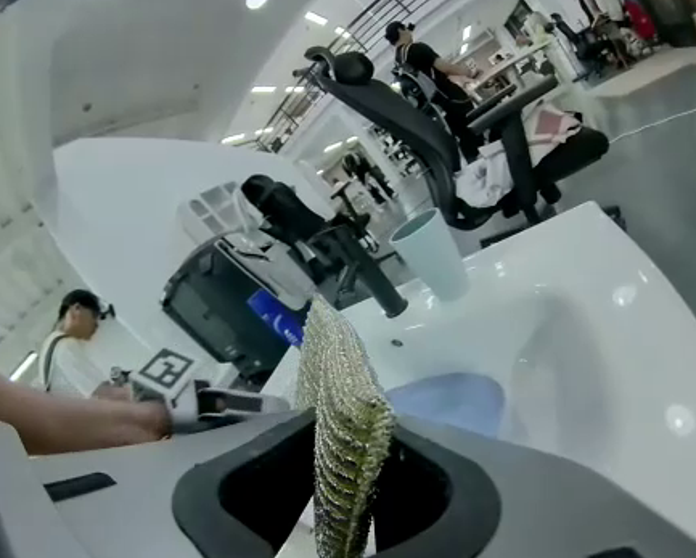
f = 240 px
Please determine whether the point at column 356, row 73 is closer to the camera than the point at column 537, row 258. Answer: nope
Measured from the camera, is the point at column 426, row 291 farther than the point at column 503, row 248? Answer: yep
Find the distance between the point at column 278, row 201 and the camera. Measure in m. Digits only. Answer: 1.422
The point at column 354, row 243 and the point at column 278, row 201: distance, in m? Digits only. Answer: 1.194
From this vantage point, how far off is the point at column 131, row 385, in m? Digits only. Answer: 0.213
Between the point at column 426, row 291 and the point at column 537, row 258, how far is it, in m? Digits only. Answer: 0.182
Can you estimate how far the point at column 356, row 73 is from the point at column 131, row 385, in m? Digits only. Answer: 0.979
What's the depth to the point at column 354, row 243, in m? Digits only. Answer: 0.388
